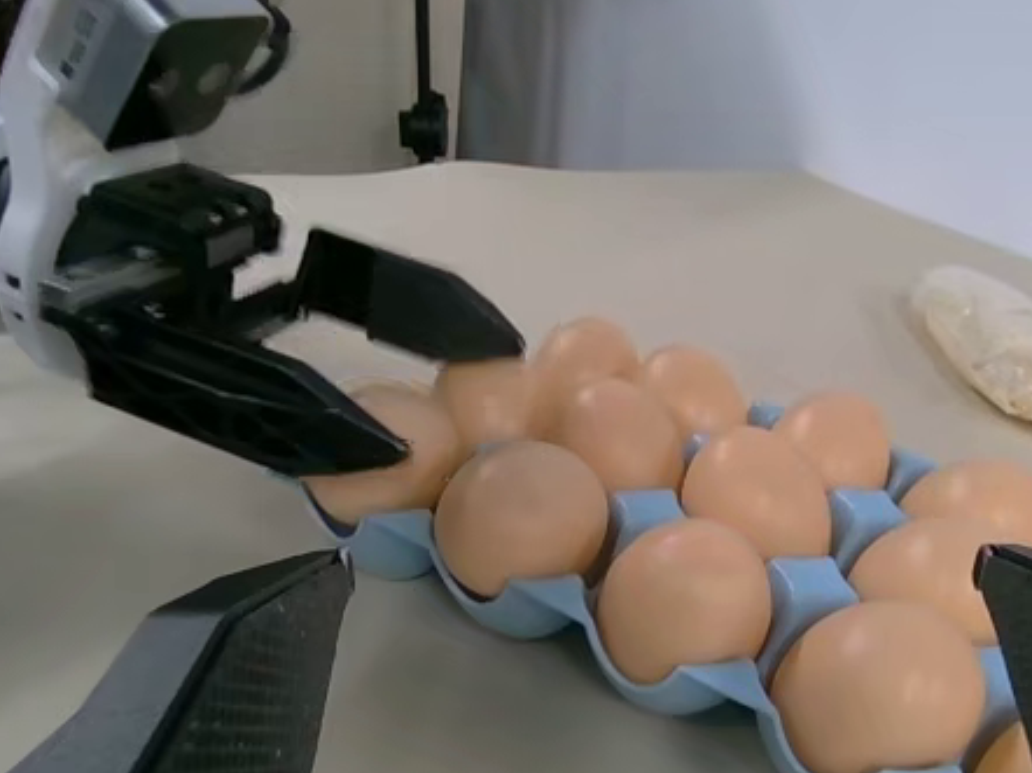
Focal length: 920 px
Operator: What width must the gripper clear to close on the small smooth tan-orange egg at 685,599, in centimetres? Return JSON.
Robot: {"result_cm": 4.2}
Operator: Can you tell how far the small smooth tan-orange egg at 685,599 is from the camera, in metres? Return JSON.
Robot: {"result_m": 0.218}
